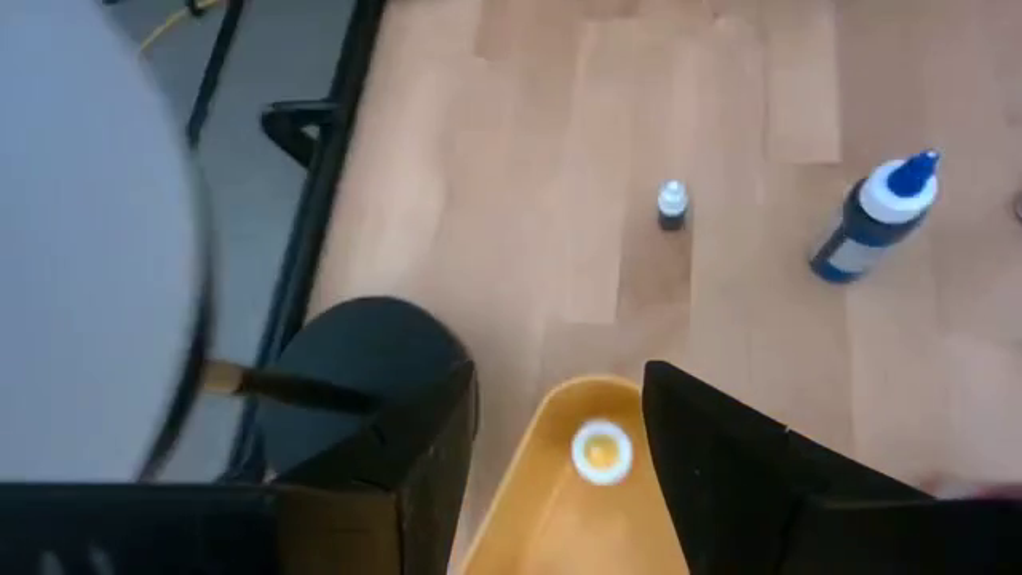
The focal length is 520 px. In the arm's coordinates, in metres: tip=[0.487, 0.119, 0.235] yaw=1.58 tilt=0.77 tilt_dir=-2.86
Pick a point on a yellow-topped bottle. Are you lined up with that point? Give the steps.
Yellow-topped bottle: at (601, 452)
Going straight down, the gripper lands at: (615, 444)
Offset right in the image ≈ -0.007 m
Offset up in the image ≈ -0.003 m
Image right, in the arm's axes = (cos(yaw), sin(yaw)) = (cos(1.58), sin(1.58)) = (-0.009, 1.000)
Image up, in the arm's axes = (-sin(yaw), cos(yaw)) = (-1.000, -0.009)
Move = offset right × image right + offset up × image up = -0.007 × (-0.009, 1.000) + (-0.003) × (-1.000, -0.009) = (0.003, -0.007) m
Goal = tip + move = (0.487, 0.119) + (0.003, -0.007) = (0.490, 0.112) m
Length of the move = √(0.003² + (-0.007)²) = 0.008 m
Lined up (within 0.02 m)? 0.008 < 0.02, so yes
